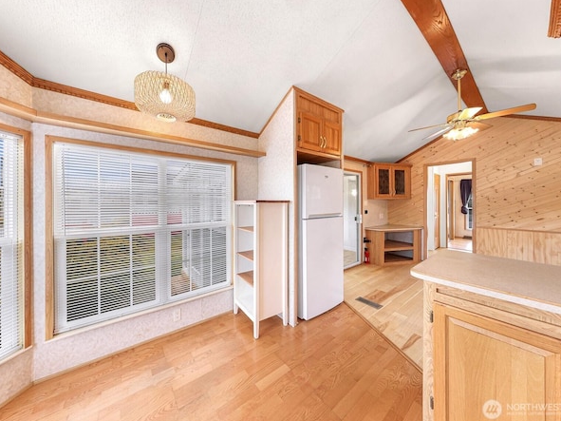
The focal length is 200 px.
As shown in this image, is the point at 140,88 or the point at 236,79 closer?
the point at 140,88

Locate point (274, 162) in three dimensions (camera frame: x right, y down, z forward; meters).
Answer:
(-0.08, -0.57, 2.43)

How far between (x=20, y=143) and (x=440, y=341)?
2905 mm

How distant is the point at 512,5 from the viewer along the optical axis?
63.9 inches

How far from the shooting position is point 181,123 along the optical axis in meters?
2.10

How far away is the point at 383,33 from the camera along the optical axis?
1851mm

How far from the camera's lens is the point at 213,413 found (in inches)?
52.2

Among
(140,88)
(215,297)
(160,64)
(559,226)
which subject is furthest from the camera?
(559,226)

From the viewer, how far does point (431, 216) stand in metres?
4.98

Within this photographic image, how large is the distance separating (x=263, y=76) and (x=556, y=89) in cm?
367

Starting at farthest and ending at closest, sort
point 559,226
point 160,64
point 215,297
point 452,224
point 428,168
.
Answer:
point 452,224
point 428,168
point 559,226
point 215,297
point 160,64

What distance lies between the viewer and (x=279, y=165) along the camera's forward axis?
2.36 metres

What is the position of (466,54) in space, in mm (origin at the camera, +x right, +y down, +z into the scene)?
(2008, -1698, 2312)

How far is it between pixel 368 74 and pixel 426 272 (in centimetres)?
215

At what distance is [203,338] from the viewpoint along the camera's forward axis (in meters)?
2.03

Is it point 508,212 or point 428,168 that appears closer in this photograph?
point 508,212

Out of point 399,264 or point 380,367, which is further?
point 399,264

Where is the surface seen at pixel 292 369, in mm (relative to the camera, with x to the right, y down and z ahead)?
(91, 1295, 1694)

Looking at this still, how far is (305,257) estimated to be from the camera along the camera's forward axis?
230 cm

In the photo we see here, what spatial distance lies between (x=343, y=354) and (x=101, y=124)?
2841mm

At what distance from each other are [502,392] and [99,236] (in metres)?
2.69

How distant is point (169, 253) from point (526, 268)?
2623 mm

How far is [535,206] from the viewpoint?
3.53 meters
